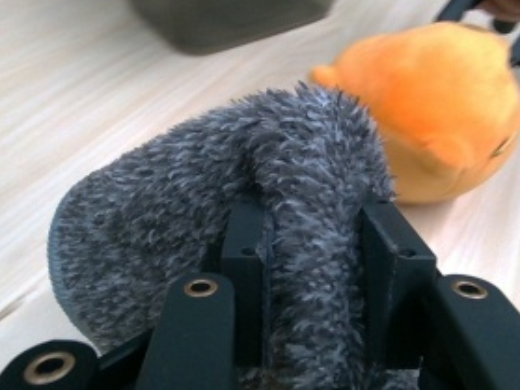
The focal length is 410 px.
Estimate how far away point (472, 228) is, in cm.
28.6
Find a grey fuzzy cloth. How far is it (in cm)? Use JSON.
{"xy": [289, 144], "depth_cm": 10.1}
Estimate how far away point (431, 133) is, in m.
0.219
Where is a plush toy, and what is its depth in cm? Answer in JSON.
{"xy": [429, 73], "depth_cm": 22.4}
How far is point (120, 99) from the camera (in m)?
0.315
